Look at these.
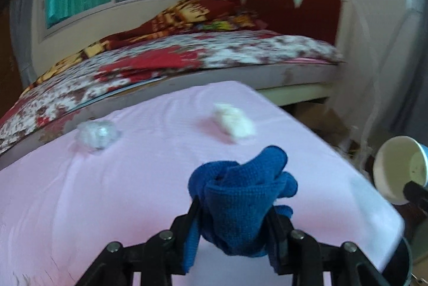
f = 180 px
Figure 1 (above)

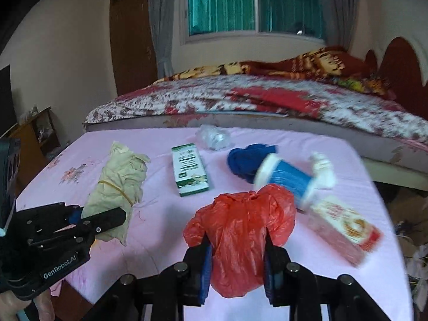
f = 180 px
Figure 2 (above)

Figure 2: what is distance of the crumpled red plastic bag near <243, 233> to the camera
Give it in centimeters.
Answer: Looks like 10.2 cm.
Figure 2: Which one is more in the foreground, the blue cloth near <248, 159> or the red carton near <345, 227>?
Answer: Going with the red carton.
